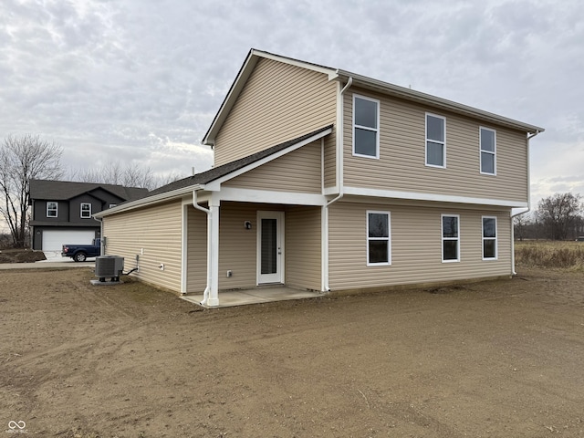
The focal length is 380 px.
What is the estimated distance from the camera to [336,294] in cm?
978

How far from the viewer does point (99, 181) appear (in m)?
48.2

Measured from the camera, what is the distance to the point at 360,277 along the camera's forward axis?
10.3 m

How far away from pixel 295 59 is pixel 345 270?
607 centimetres

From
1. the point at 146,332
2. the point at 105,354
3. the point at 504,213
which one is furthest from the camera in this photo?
the point at 504,213

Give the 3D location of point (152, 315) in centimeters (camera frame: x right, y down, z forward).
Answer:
(-281, 195, 764)

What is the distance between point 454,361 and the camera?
4.91m

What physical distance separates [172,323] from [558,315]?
7914 mm

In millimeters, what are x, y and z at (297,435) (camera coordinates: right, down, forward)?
(40, 1728, 3012)

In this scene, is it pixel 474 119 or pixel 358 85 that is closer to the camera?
pixel 358 85

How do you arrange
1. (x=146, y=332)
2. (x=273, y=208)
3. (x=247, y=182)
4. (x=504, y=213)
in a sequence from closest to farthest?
1. (x=146, y=332)
2. (x=247, y=182)
3. (x=273, y=208)
4. (x=504, y=213)

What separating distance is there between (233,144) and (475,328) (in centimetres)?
1043

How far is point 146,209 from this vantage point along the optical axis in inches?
484

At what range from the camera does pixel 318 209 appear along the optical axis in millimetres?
10039

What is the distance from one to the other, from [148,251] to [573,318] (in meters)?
11.3

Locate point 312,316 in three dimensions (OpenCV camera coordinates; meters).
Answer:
(0.41, 1.95, 7.59)

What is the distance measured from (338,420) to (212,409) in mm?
1160

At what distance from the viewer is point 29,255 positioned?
2444 centimetres

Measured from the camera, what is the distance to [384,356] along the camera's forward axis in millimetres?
5117

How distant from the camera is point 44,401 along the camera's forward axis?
3.59 m

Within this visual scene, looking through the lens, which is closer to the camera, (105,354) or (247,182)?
(105,354)

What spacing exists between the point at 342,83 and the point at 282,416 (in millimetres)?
8042

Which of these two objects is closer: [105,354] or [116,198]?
[105,354]
